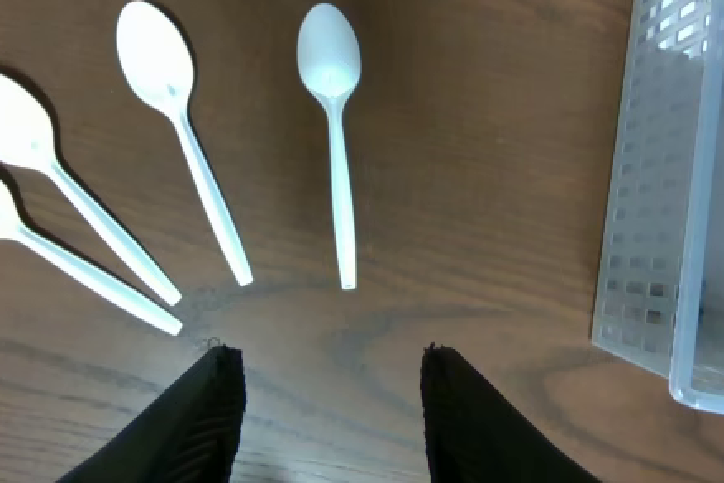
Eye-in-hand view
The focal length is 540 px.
**After img = np.flipud(img), which side of the white plastic spoon seen at 4,116 is the white handle seen at 114,290 on, left or right?**
right

**To widen the gap between the white plastic spoon seen at 4,116 and the white handle seen at 114,290 by nudging only the white handle seen at 114,290, which side of the white handle seen at 114,290 do you touch, left or right, in the camera's view?**
left

